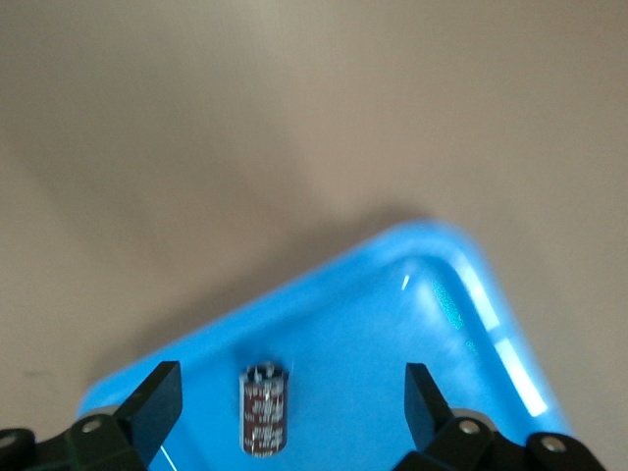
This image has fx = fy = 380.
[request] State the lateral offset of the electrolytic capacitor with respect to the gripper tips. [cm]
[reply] left: 2
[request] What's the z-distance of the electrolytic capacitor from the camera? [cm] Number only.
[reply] 22
